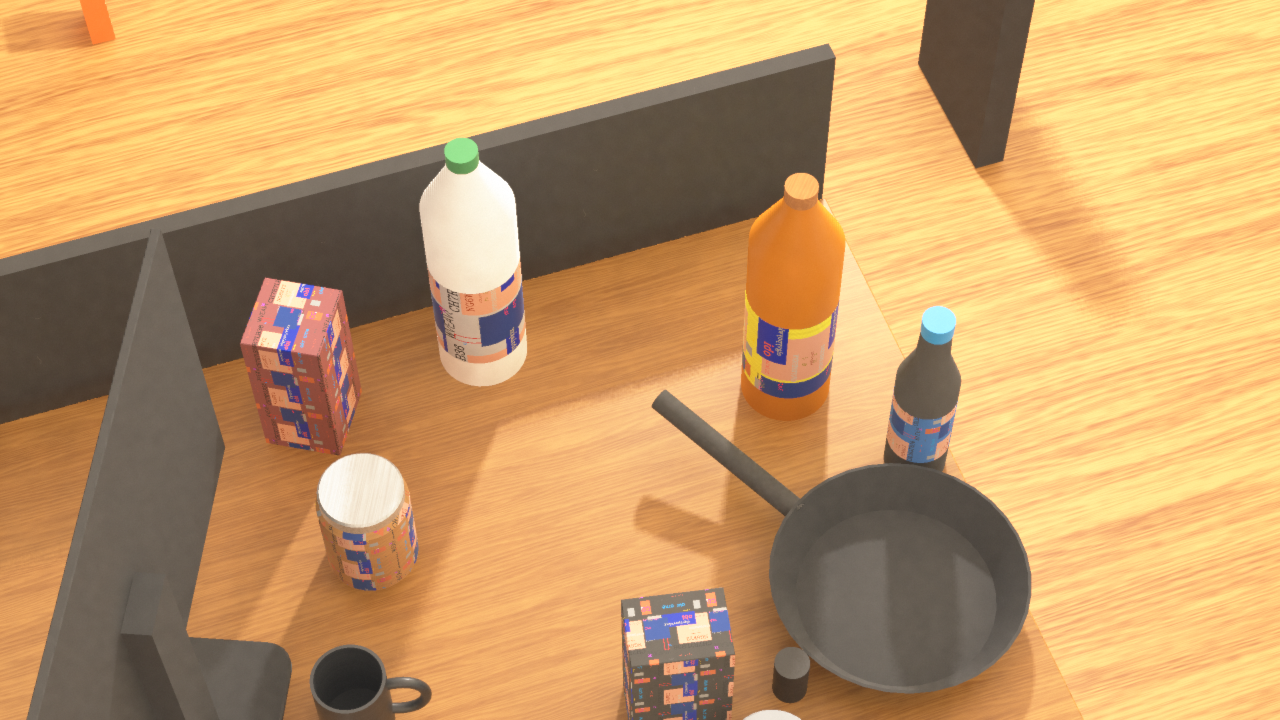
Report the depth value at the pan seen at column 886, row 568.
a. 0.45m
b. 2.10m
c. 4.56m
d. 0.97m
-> b.
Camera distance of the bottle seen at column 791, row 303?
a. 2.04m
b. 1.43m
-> a.
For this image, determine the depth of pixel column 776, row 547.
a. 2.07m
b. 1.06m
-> a.
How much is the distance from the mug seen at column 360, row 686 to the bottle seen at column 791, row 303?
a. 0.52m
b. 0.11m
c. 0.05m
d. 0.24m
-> a.
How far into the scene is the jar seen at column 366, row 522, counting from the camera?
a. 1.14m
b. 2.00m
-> b.
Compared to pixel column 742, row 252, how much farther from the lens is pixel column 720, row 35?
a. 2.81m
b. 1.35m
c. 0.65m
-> b.
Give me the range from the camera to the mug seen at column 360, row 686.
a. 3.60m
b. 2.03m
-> b.
